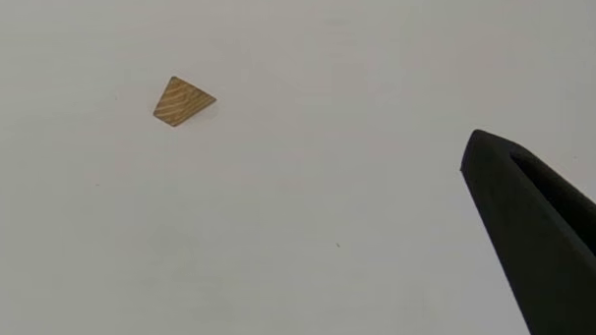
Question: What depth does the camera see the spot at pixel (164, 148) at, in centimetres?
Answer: The spot at pixel (164, 148) sits about 45.4 cm away.

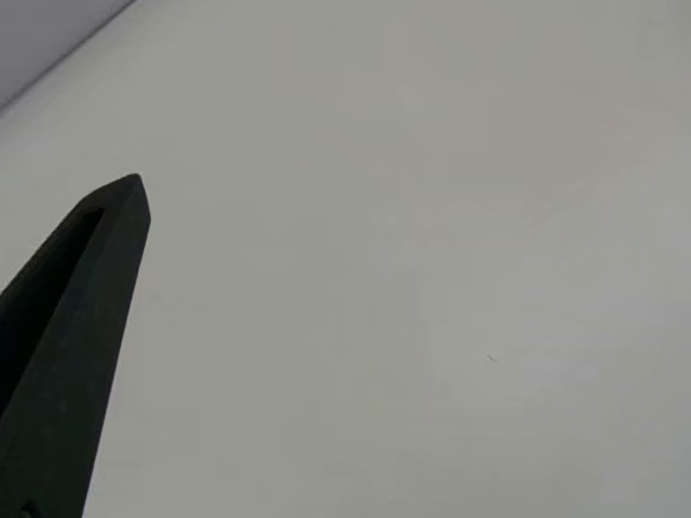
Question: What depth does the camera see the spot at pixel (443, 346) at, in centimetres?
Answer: The spot at pixel (443, 346) sits about 50.2 cm away.

